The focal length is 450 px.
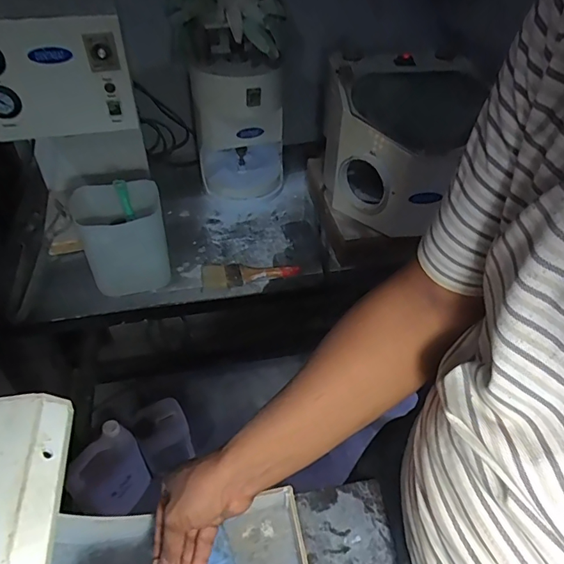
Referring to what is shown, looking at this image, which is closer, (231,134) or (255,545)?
(255,545)

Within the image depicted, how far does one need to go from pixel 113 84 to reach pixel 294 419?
64.2cm

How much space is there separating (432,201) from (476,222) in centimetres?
53.0

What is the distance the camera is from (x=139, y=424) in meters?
1.219

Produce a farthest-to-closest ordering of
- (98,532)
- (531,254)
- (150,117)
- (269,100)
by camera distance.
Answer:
(150,117) > (269,100) > (98,532) > (531,254)

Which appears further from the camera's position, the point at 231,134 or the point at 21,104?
the point at 231,134

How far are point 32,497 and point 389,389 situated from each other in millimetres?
299

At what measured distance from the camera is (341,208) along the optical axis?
0.913 meters

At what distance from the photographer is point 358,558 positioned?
0.559m

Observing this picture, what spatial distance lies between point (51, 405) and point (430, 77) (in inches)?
33.36

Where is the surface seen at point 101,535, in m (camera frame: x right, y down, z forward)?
(-0.220, 0.309, 0.551)

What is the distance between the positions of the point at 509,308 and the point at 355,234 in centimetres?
65.6

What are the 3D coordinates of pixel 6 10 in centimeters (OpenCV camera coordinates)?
(-57.7, -56.9, 94.7)

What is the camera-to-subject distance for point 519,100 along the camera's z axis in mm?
291

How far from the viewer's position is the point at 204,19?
2.879 ft

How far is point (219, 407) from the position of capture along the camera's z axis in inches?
58.32

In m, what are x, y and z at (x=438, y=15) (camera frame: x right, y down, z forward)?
(0.318, -0.539, 0.915)

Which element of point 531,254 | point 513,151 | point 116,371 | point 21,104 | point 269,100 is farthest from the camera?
point 116,371

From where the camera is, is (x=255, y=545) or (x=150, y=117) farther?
(x=150, y=117)

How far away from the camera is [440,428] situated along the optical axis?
0.354 meters

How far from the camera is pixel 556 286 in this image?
0.249 metres

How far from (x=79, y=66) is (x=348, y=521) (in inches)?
31.46

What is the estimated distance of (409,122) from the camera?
806 millimetres
